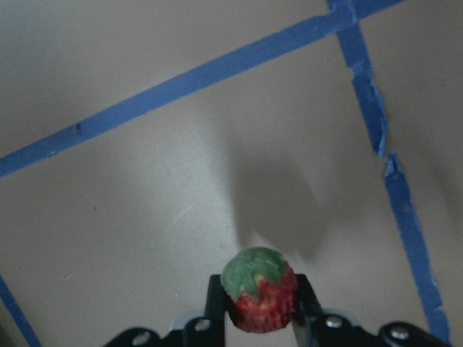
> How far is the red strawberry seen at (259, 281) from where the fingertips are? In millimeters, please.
40
